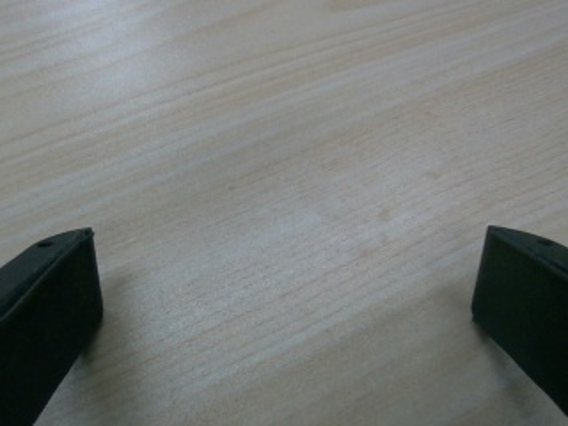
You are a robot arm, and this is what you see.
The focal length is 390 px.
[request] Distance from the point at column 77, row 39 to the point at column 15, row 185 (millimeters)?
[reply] 63 millimeters.
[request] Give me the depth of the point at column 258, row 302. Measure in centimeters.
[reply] 10 centimeters.
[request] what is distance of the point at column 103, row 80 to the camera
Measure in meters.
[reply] 0.13 meters.
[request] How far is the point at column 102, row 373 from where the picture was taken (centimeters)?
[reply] 9 centimeters.
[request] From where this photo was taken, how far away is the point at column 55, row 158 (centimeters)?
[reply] 11 centimeters.
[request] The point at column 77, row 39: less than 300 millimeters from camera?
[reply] Yep.
